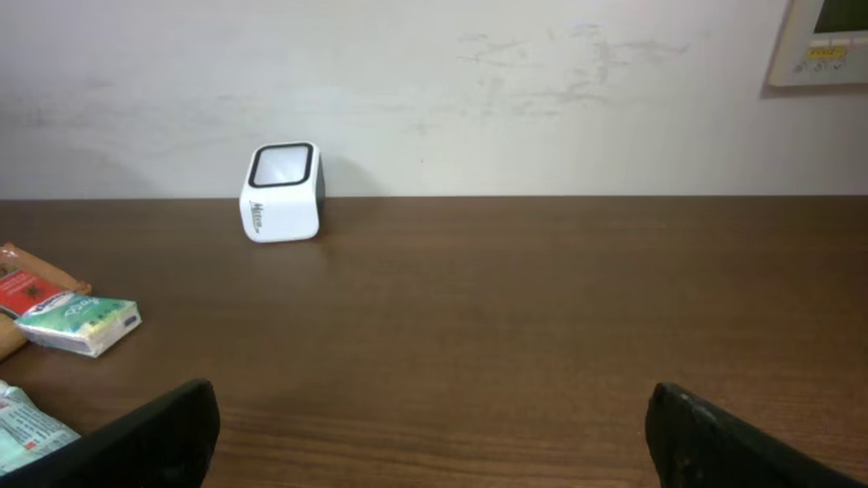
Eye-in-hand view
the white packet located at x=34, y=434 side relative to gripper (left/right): left
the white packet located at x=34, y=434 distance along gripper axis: 12 centimeters
